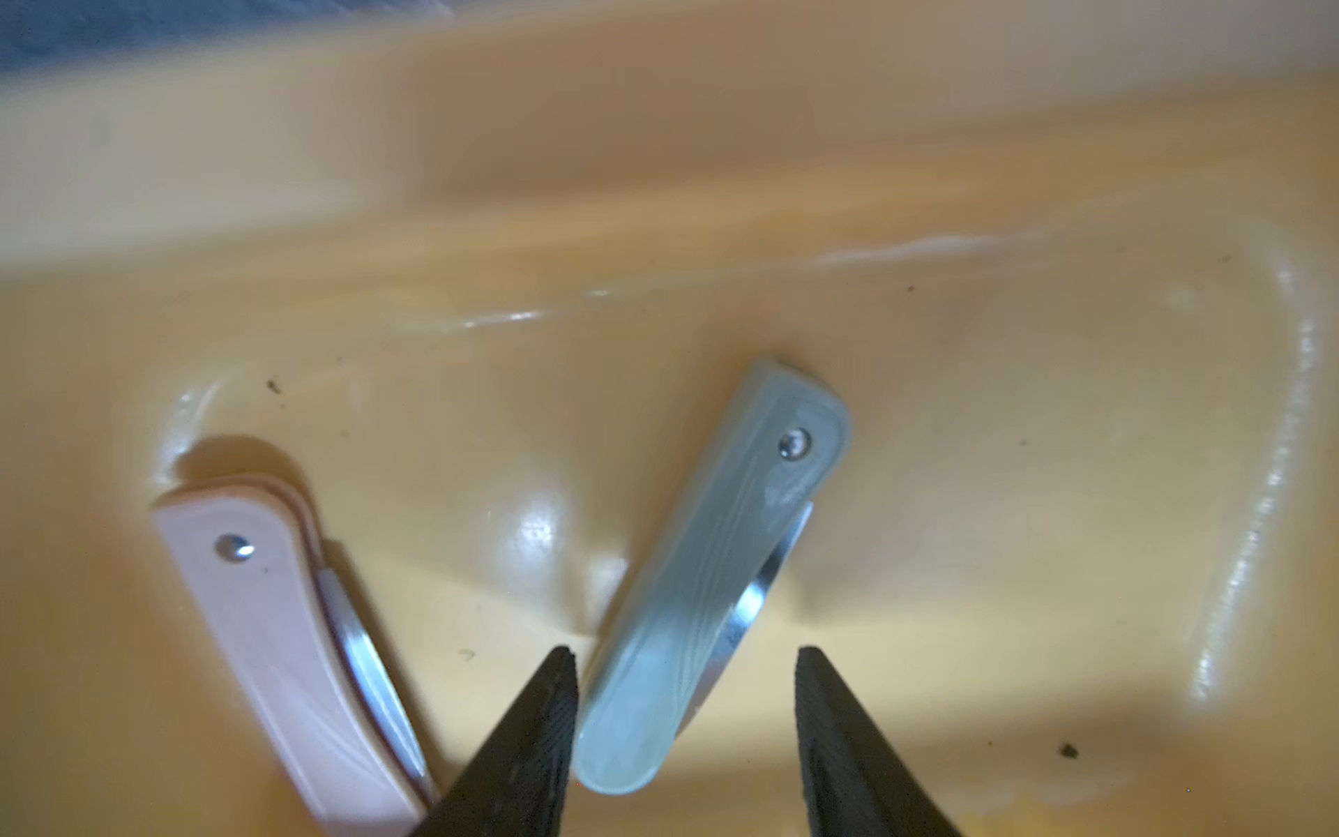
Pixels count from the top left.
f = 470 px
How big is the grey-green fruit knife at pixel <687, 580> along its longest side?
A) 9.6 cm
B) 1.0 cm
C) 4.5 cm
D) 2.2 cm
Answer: A
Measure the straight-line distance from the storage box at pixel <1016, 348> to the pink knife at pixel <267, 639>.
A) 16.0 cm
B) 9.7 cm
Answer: A
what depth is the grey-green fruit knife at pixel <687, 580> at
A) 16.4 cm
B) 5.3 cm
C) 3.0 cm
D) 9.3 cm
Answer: D
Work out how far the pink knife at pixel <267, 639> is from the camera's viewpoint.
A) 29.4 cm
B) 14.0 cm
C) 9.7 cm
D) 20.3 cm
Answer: C
